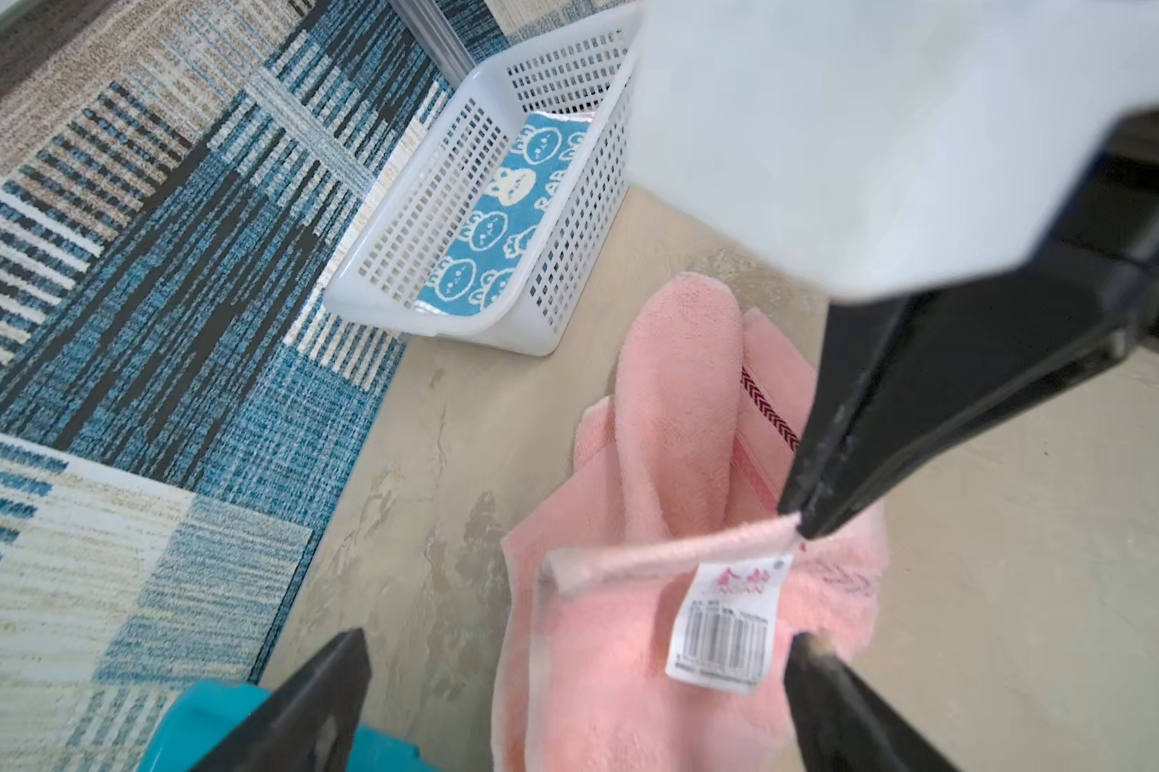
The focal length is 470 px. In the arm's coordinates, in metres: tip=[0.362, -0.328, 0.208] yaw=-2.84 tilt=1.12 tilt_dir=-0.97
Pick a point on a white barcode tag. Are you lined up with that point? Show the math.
White barcode tag: pixel (721, 648)
Where the gripper would land if it went straight down: (686, 626)
Error right in the image ≈ 0.009 m
Error up in the image ≈ -0.005 m
Image right, in the arm's axes = (cos(yaw), sin(yaw)) = (cos(-2.84), sin(-2.84)) = (-0.955, -0.297)
Image up, in the arm's axes = (-sin(yaw), cos(yaw)) = (0.297, -0.955)
Move = error right × image right + error up × image up = 0.009 × (-0.955, -0.297) + (-0.005) × (0.297, -0.955) = (-0.010, 0.002) m
New position = tip + move = (0.362, -0.328) + (-0.010, 0.002) = (0.352, -0.326) m
Length of the move = √((-0.010)² + 0.002²) = 0.010 m
Lined up (within 0.02 m)? 0.010 < 0.02, so yes
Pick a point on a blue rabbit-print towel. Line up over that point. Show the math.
Blue rabbit-print towel: pixel (474, 271)
Where the gripper would land if it went straight down: (686, 626)
Error right in the image ≈ -0.222 m
Error up in the image ≈ 0.309 m
Image right, in the arm's axes = (cos(yaw), sin(yaw)) = (cos(-2.84), sin(-2.84)) = (-0.955, -0.297)
Image up, in the arm's axes = (-sin(yaw), cos(yaw)) = (0.297, -0.955)
Move = error right × image right + error up × image up = -0.222 × (-0.955, -0.297) + 0.309 × (0.297, -0.955) = (0.304, -0.229) m
New position = tip + move = (0.362, -0.328) + (0.304, -0.229) = (0.666, -0.557) m
Length of the move = √(0.304² + (-0.229)²) = 0.381 m
Lined up before moving (within 0.02 m)? 0.381 ≥ 0.02, so no
